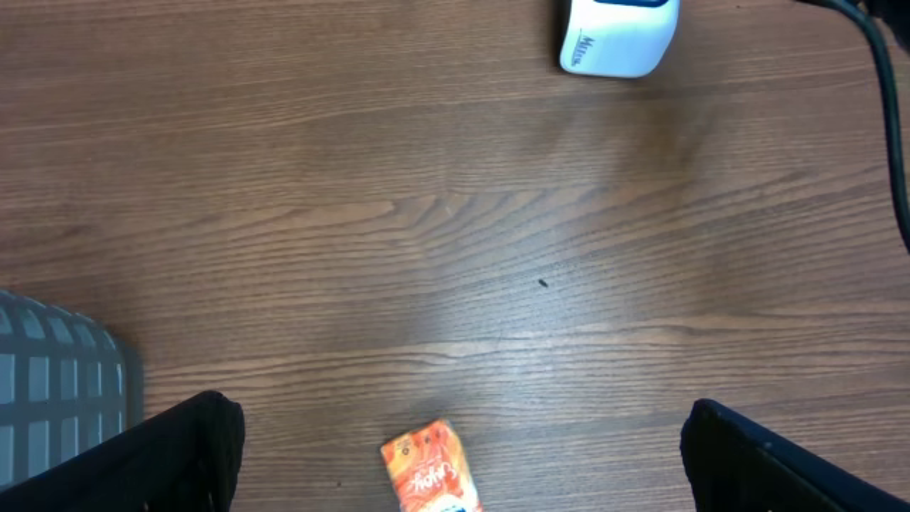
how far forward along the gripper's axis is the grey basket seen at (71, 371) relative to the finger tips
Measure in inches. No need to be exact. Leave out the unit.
5
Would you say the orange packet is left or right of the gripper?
left
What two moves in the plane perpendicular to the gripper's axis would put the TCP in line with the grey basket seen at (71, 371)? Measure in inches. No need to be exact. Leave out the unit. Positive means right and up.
-9, -4
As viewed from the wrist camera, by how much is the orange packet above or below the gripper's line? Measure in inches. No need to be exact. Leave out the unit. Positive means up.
-8
